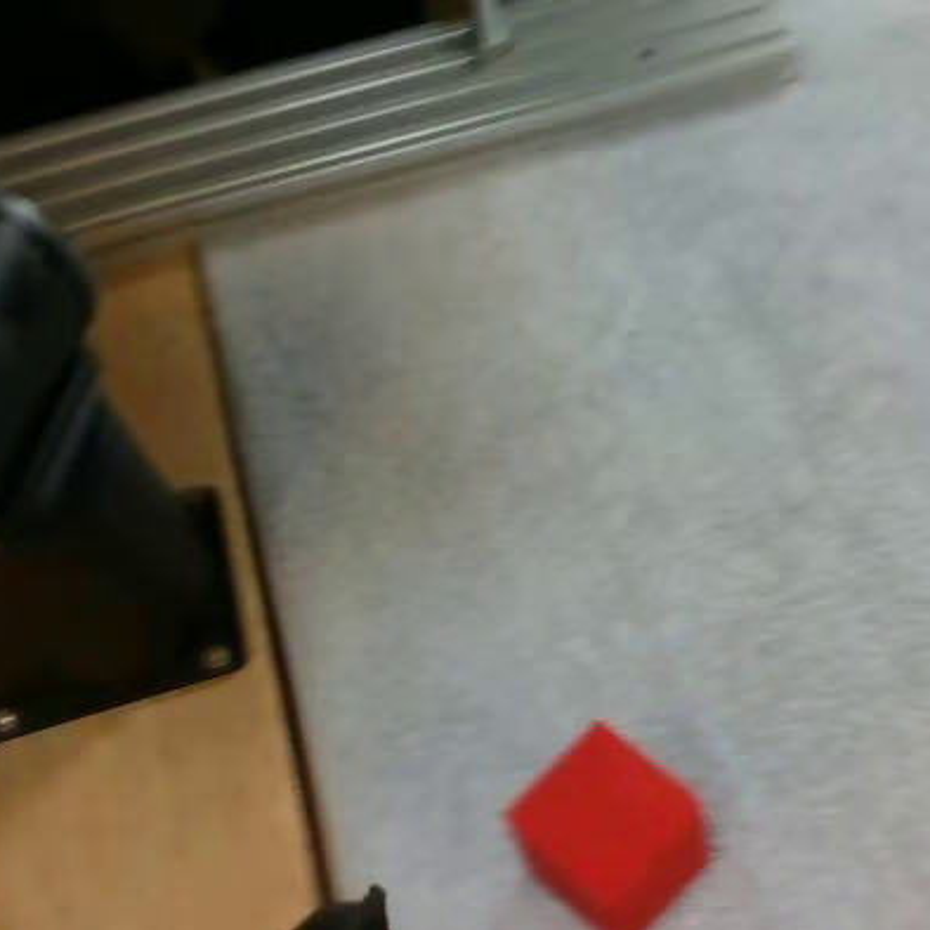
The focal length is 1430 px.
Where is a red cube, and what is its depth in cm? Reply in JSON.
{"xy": [610, 834], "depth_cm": 37.9}
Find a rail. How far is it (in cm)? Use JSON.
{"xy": [390, 93], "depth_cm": 59.6}
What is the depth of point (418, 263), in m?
0.562
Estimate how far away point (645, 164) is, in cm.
58.1
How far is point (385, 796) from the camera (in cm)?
43.5
